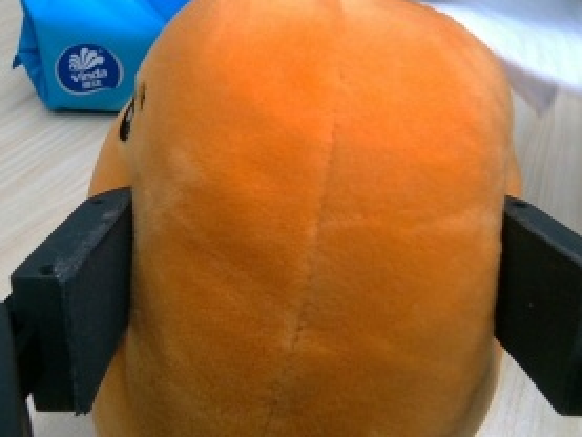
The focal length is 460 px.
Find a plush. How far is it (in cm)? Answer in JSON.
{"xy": [307, 152], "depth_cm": 6.2}
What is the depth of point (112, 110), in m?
0.266
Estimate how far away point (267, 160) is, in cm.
6.2
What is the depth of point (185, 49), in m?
0.070
